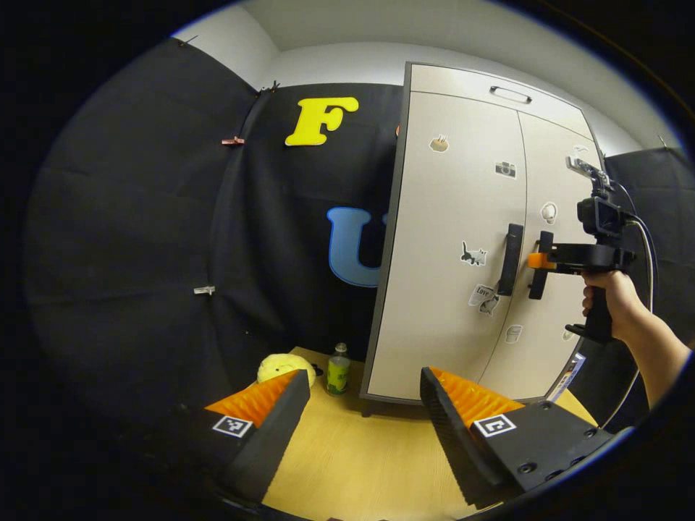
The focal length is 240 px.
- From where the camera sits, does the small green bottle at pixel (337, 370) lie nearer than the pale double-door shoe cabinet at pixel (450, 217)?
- No
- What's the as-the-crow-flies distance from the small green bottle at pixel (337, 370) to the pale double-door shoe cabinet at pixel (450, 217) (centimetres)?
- 55.4 cm
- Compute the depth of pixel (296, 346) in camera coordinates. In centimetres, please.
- 97.9 cm
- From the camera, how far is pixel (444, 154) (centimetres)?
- 38.1 cm
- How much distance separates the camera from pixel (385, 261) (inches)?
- 17.0 in
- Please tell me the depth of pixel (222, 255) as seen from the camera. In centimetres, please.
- 89.0 cm
